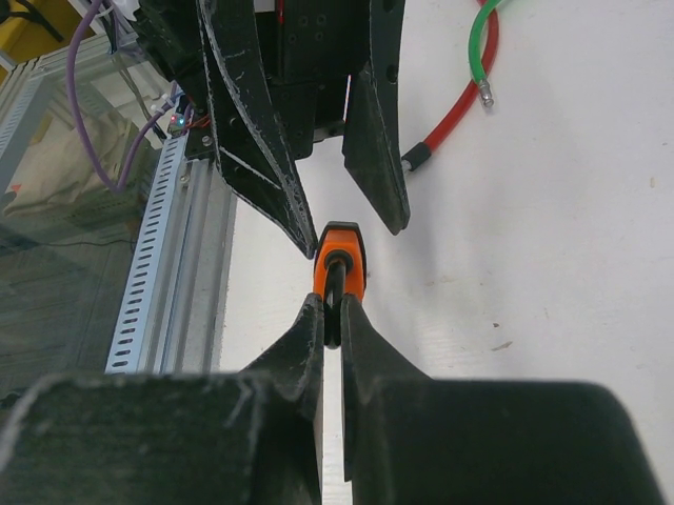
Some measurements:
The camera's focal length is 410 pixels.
Query: From where this photo was taken, how far away is the point at (282,22)? Report lengths in cm. Format: JSON
Result: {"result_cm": 19.4}
Query: How do the point at (350,304) and the point at (589,358) compare, which is closer to the camera? Format: JSON
Result: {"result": "point at (350,304)"}
Query: Give the depth of the point at (431,184) relative to the camera. Report lengths in cm. Format: JSON
Result: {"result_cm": 38.4}
Query: Any idea how far the point at (431,184) is from the point at (589,358)? Report lengths in cm. Format: JSON
Result: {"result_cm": 19.3}
Query: Tell me the distance from the viewpoint to the point at (468,23). Report lengths in cm. Format: JSON
Result: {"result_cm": 48.1}
